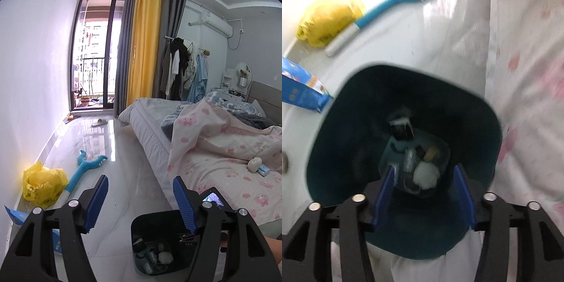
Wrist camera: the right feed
[request] Confirm or deny: the white wad near 426,176 is wider than 10 centimetres. Return a boolean.
[reply] False
[request] Say the depth of the small black box near 402,129. Say it as you would aloud.
[reply] Forty centimetres
[request] Compute the depth of the white wad near 426,176 in camera coordinates. Say it as you would aloud.
[reply] Thirty-eight centimetres
